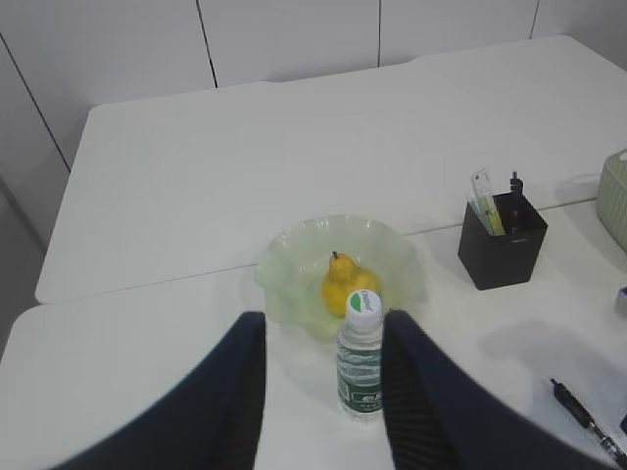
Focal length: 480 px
Input: What's the distance from my viewpoint to the bottle? Round it.
Output: It's 17 in away.
Input: Lateral offset direction of the bottle relative to the TCP: left or right?
Output: Right, I think.
